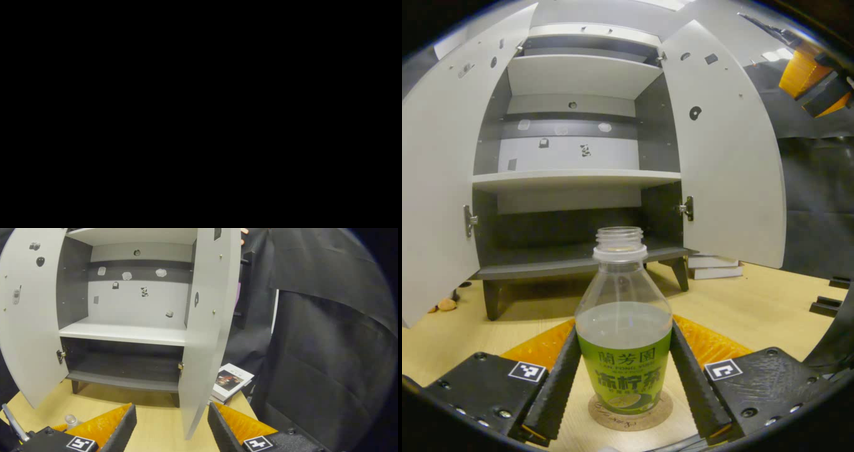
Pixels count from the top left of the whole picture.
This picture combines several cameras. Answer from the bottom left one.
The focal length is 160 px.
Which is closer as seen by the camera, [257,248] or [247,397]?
[257,248]

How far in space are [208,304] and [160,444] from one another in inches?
18.98

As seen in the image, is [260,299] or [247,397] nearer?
[260,299]

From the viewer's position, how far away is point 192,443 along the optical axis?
1.316 ft

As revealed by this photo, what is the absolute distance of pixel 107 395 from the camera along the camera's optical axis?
0.559 metres

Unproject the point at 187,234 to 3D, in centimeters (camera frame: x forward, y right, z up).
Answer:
(43.1, -1.5, 43.2)

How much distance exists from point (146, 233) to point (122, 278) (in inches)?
9.55

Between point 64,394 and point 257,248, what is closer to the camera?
point 64,394

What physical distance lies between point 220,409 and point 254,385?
1.259 metres

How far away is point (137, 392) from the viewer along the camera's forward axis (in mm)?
605

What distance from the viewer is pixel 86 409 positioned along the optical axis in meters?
0.451

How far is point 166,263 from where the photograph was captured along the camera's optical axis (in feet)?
1.792

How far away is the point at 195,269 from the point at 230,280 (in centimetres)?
22.7

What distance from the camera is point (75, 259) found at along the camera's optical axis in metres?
0.355

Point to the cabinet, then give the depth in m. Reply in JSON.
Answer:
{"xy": [131, 328], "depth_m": 0.498}

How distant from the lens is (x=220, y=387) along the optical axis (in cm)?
59.2

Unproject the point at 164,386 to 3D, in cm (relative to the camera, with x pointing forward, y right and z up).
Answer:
(53.0, -12.3, -19.4)

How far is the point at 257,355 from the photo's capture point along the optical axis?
1114mm

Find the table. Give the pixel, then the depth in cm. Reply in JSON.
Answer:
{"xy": [159, 443], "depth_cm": 37.9}
